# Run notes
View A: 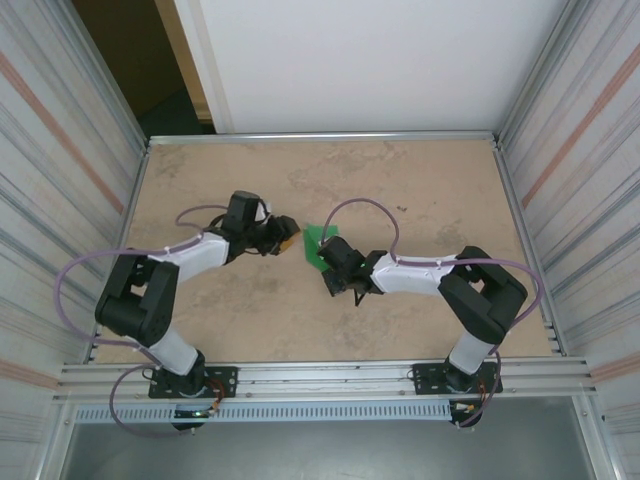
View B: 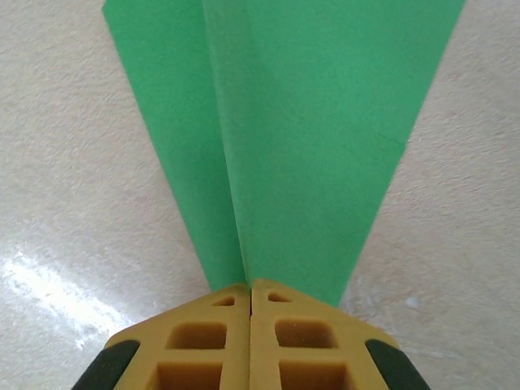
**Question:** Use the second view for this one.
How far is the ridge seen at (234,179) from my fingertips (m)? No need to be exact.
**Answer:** 0.03 m, roughly.

